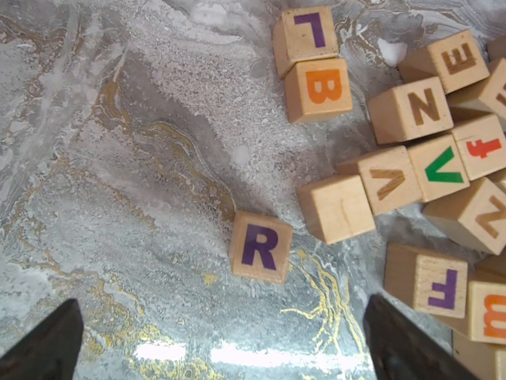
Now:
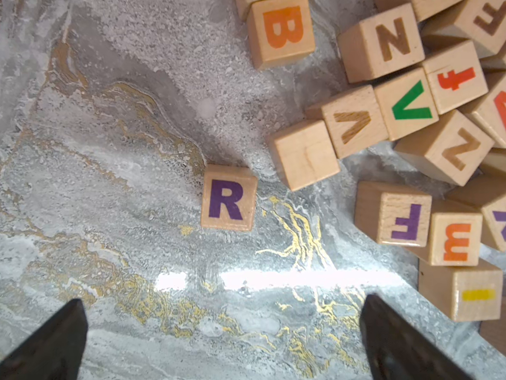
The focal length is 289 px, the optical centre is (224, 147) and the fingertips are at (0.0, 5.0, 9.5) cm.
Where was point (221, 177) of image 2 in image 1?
[256, 223]
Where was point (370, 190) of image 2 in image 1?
[402, 252]
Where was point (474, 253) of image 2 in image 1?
out of view
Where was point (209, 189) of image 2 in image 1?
[244, 234]
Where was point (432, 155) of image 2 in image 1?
[466, 220]
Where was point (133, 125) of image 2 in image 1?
[168, 164]
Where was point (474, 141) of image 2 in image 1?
out of view
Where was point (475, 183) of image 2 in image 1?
out of view
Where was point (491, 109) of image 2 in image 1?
out of view
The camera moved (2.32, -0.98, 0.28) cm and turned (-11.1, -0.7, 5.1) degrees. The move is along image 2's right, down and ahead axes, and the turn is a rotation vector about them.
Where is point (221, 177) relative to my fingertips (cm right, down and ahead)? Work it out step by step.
Match in image 1: (256, 223)
Lens distortion: small
Corrected for the turn = (256, 223) rotated by (11.1, 0.7, -5.1) degrees = (263, 162)
Disparity in x = 263 - 221 = 42 px
Pixels from centre = 263 - 224 = 39 px
Depth = (focal length * move right - pixels from centre * move ahead) / disparity = (289 * 2.32 - 39 * 0.28) / 42 = (670.48 - 10.92) / 42 = 659.56 / 42 = 15.7 cm
Right of the camera = (x - centre x) * depth / focal length = (221 - 224) * 15.7 / 289 = -0.2 cm
Down from the camera = (y - centre y) * depth / focal length = (177 - 147) * 15.7 / 289 = 1.6 cm
Offset = (right, down, depth) - fingertips = (-0.2, 1.6, 15.7) - (0.0, 5.0, 9.5) = (-0.2, -3.4, 6.2) cm
Between the fingers? no
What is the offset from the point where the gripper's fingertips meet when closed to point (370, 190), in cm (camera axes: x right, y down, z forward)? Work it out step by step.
Match in image 1: (402, 252)
Lens distortion: small
Corrected for the turn = (402, 252) rotated by (11.1, 0.7, -5.1) degrees = (405, 177)
Disparity in x = 405 - 370 = 35 px
Pixels from centre = 405 - 224 = 181 px
Depth = (focal length * move right - pixels from centre * move ahead) / disparity = (289 * 2.32 - 181 * 0.28) / 35 = (670.48 - 50.68) / 35 = 619.8 / 35 = 17.7 cm
Right of the camera = (x - centre x) * depth / focal length = (370 - 224) * 17.7 / 289 = 8.9 cm
Down from the camera = (y - centre y) * depth / focal length = (190 - 147) * 17.7 / 289 = 2.6 cm
Offset = (right, down, depth) - fingertips = (8.9, 2.6, 17.7) - (0.0, 5.0, 9.5) = (8.9, -2.4, 8.2) cm
Between the fingers? no
